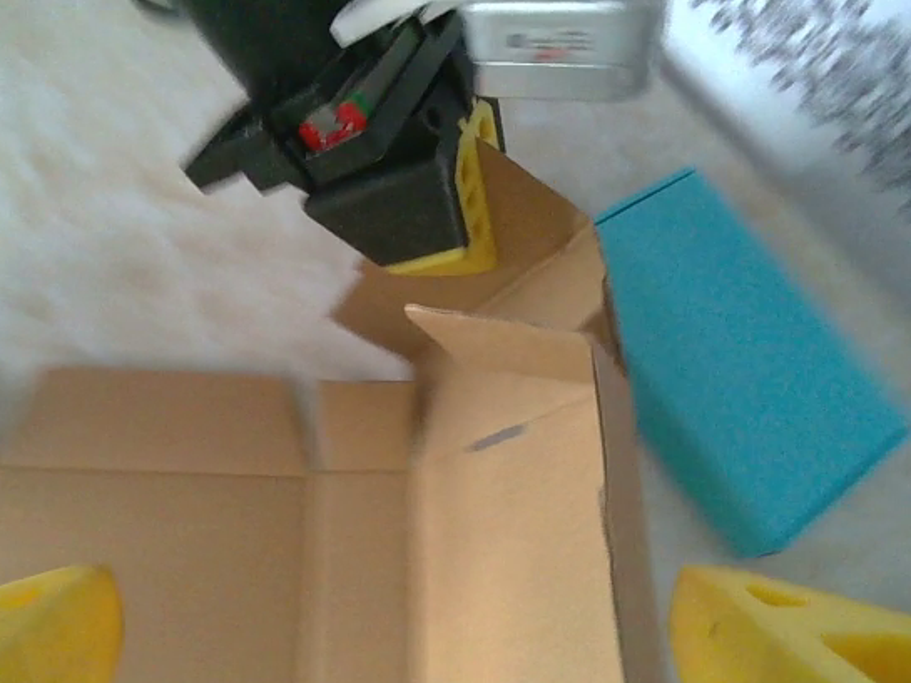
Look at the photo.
The brown cardboard box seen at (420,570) sideways from the fingers: how far, in millimeters? 13 mm right
Forward gap along the tool axis between gripper tips and the brown cardboard box, in millimeters? About 170 mm
